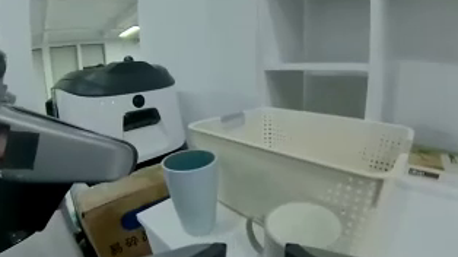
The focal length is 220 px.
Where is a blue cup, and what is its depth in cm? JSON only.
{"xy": [190, 186], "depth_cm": 28.2}
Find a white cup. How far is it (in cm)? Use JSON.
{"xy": [301, 232], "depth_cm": 20.3}
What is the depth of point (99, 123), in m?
0.722
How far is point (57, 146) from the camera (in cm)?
8.8
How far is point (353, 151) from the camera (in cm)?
44.3
